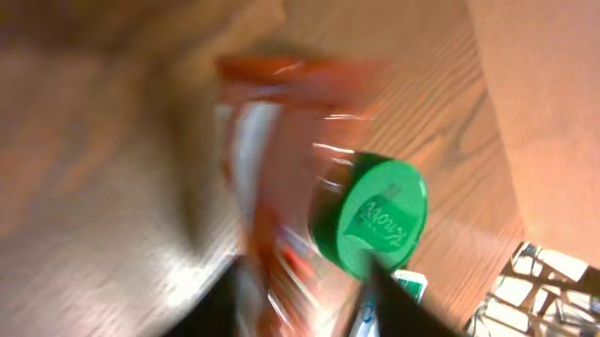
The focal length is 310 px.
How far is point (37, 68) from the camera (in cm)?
14.4
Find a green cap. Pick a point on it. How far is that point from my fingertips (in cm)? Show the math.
Where the fingertips would meet: at (296, 278), depth ≈ 9.5 cm
Green cap: at (373, 224), depth ≈ 15.6 cm
Ahead = object depth - fingertip depth = 15.6 - 9.5 = 6.1 cm
Right of the fingertips ≈ 3.9 cm
Down from the fingertips ≈ -0.6 cm
Distance = √(ahead² + right² + down²) = √(6.1² + 3.9² + (-0.6)²) = 7.3 cm
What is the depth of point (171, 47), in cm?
17.0
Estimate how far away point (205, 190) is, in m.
0.195
